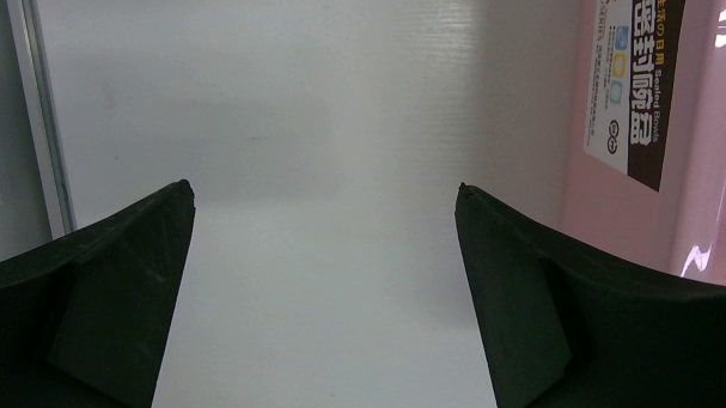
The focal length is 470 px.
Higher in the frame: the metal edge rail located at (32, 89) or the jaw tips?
the metal edge rail located at (32, 89)
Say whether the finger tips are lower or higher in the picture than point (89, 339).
higher
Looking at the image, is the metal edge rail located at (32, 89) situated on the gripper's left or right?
left
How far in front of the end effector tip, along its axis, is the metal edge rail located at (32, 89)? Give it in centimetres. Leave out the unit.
14.0
